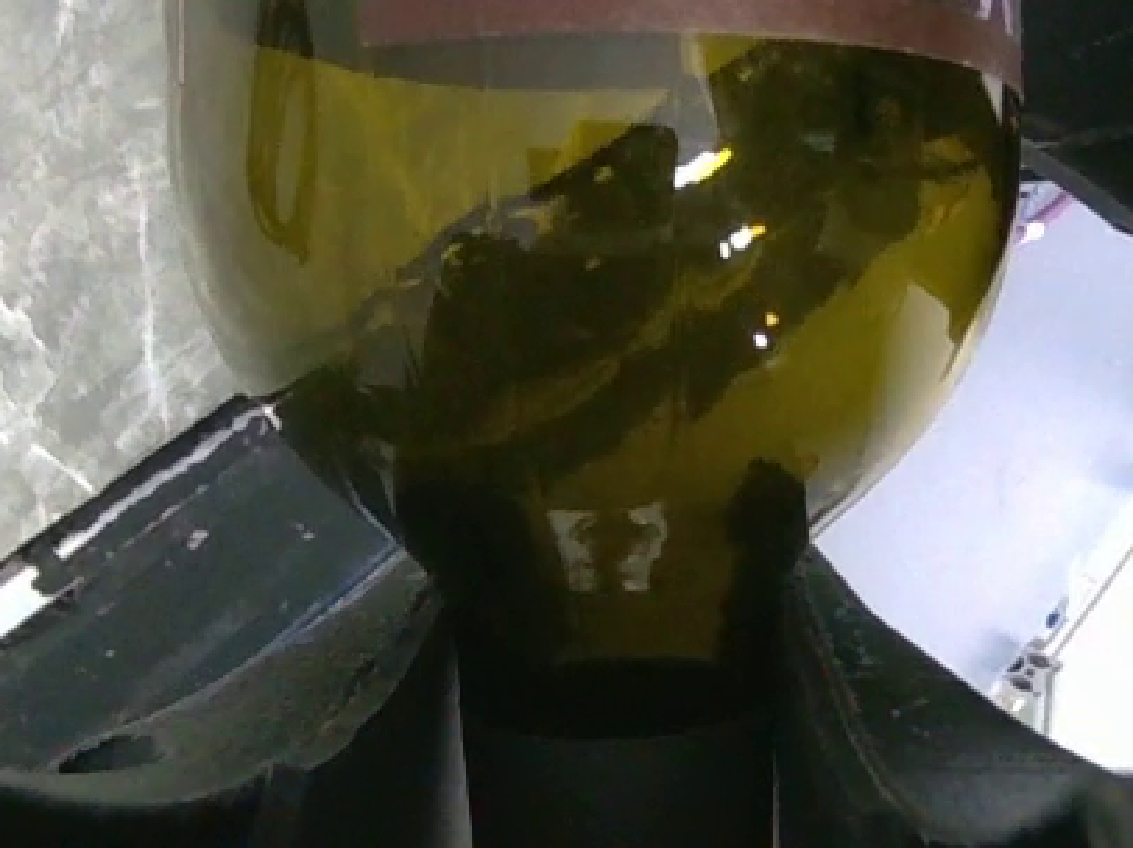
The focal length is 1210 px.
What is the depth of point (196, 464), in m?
0.263
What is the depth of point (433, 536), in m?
0.092
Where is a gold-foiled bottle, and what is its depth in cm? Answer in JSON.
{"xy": [593, 20], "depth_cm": 7.5}
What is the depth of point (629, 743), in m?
0.092
